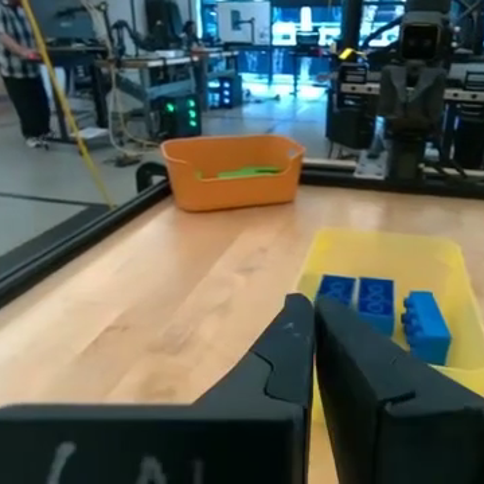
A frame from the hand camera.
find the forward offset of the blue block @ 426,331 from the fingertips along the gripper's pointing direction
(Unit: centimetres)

18.3 cm.

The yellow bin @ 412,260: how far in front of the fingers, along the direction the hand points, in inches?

11.0 in.

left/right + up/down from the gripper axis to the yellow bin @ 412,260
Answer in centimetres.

Right 11.7 cm, then down 9.5 cm.

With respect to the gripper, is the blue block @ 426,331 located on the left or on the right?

Right.

